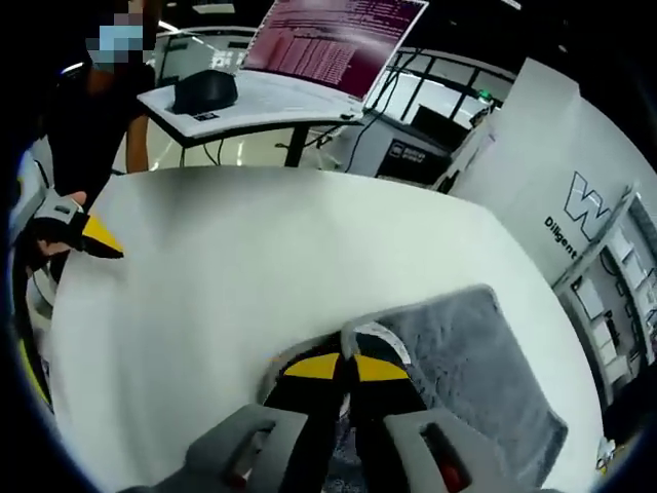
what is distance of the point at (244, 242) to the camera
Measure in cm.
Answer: approximately 21.5 centimeters
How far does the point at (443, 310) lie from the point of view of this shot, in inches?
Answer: approximately 9.4 inches
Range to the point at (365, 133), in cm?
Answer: approximately 191.7 centimeters
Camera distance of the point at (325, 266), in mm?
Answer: approximately 233 millimeters
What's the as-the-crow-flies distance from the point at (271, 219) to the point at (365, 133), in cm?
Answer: approximately 207.0 centimeters
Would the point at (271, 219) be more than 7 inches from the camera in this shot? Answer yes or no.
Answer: yes
